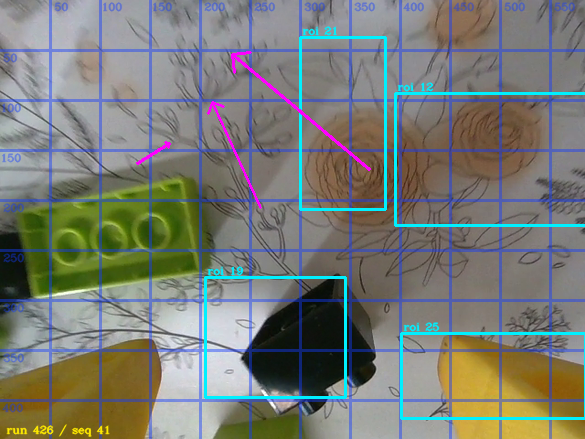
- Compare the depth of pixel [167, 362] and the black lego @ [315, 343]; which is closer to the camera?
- The black lego @ [315, 343]
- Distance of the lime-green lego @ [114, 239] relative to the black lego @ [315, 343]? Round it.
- 8 centimetres
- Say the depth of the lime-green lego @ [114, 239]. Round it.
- 12 centimetres
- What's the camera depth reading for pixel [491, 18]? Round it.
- 11 centimetres
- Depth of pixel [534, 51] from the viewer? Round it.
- 11 centimetres
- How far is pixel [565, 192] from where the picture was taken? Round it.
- 11 centimetres
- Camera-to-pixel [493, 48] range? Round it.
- 11 centimetres
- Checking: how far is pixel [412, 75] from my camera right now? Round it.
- 11 centimetres
